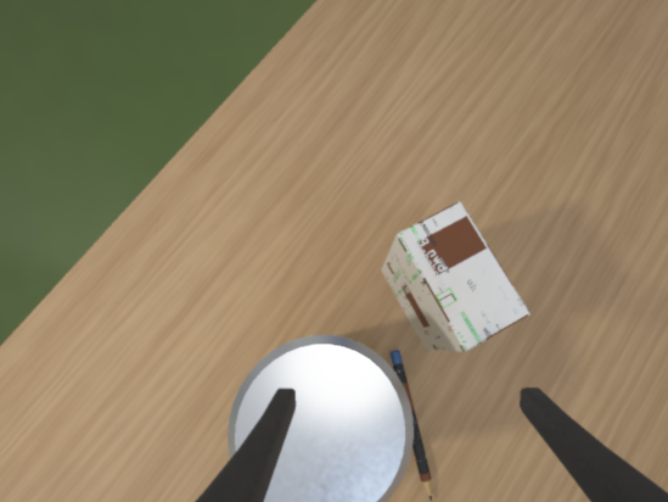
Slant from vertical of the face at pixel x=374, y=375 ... 90 deg
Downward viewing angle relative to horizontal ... 76 deg
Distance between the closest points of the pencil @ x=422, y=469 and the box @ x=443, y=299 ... 16 millimeters
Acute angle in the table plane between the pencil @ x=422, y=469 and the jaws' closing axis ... 77 deg
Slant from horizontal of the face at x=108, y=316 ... 0 deg
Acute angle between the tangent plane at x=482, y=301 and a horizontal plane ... 0 deg
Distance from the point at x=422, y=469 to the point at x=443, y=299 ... 132 millimeters
